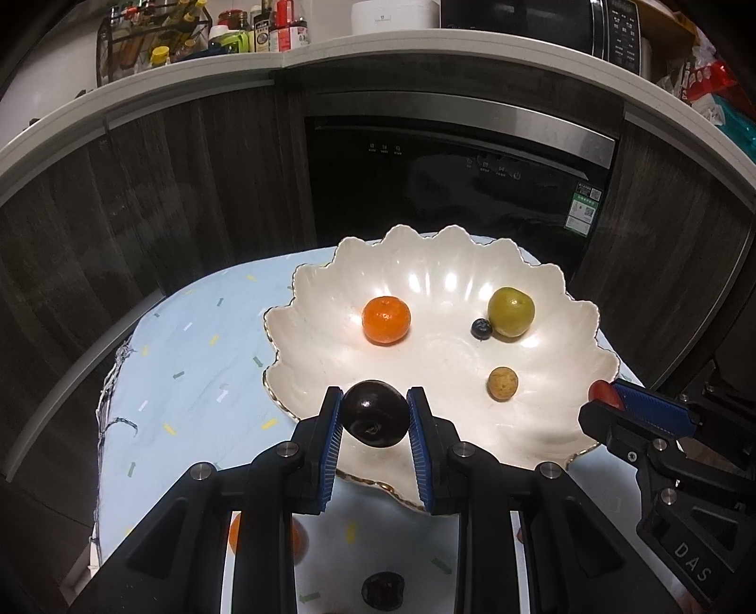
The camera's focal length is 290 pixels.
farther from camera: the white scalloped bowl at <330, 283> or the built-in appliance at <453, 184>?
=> built-in appliance
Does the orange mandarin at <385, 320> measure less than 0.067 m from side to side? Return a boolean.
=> true
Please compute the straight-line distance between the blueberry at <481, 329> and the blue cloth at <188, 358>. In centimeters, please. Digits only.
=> 30
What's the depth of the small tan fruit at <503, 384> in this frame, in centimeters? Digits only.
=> 21
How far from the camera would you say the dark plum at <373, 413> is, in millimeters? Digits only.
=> 106
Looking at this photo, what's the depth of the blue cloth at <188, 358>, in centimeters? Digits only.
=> 26
